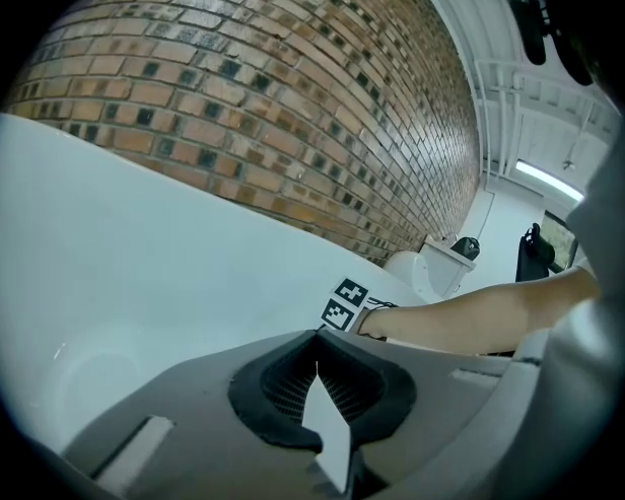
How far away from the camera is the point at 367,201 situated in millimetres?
630

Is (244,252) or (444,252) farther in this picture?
(444,252)

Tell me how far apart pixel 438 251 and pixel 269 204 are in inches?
55.23

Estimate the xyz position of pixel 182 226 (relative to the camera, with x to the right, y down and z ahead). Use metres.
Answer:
(-0.305, -0.054, 0.292)

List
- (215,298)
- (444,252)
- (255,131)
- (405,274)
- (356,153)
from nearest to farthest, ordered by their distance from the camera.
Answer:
(255,131)
(215,298)
(356,153)
(405,274)
(444,252)

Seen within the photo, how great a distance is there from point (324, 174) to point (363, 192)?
0.211 m

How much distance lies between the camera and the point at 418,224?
0.998 meters

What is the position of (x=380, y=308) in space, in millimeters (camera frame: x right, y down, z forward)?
(125, 107, 256)

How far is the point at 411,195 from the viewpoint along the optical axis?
0.781 metres

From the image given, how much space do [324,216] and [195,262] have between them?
0.438 m

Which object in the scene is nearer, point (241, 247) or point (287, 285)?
point (241, 247)

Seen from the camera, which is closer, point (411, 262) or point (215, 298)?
point (215, 298)

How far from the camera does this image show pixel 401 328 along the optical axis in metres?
0.217

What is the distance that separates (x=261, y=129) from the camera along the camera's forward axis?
32.1cm

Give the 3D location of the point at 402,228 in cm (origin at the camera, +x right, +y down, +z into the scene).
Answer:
(57.8, -13.7, 90.0)

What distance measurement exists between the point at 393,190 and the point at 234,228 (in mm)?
718

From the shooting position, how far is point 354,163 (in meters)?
0.505

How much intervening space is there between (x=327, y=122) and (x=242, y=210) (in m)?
0.366

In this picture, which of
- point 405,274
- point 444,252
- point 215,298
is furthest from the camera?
point 444,252

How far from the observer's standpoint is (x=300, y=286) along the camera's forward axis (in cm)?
52.6

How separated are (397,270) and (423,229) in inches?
24.42

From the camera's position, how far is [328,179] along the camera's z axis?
0.489m

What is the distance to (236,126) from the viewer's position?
0.291 meters
